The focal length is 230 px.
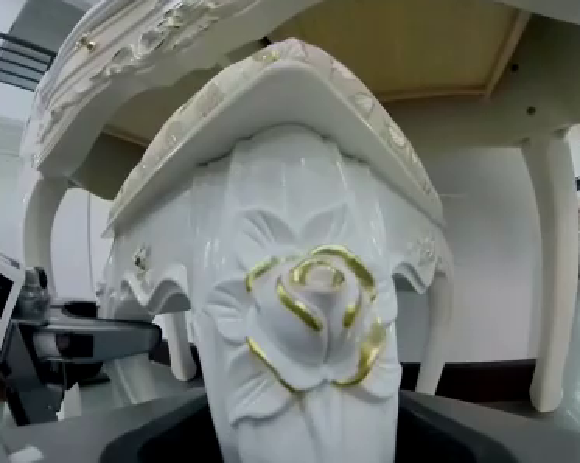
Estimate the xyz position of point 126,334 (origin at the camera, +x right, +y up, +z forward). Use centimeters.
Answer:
(-13.6, -7.9, 16.0)

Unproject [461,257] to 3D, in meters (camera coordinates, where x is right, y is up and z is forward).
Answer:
(0.323, -0.039, 0.380)

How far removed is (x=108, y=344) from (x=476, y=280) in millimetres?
546

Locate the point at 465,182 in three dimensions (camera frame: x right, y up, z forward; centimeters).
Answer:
(32.5, 10.3, 37.7)

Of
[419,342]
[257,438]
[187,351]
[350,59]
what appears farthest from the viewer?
[187,351]

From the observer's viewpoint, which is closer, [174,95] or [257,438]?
[257,438]

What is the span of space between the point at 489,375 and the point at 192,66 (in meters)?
0.664

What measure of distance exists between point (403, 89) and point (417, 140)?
97mm

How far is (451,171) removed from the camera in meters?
0.388

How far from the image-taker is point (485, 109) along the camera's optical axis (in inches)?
13.30

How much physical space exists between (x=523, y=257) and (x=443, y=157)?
245 millimetres

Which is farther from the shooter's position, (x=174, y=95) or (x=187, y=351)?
(x=187, y=351)

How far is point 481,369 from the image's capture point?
33.3 cm

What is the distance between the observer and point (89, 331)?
0.462ft

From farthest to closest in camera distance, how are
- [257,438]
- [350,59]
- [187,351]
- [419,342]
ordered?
1. [187,351]
2. [419,342]
3. [350,59]
4. [257,438]

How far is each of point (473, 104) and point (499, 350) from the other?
480 mm

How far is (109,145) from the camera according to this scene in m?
0.435

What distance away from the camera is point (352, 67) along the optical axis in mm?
321

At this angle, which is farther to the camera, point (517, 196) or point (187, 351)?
point (187, 351)

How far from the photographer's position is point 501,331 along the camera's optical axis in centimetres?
33.1

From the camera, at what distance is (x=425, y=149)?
0.399 metres

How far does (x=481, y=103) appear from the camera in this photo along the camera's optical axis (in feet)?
1.117

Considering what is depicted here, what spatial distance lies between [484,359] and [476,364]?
19mm
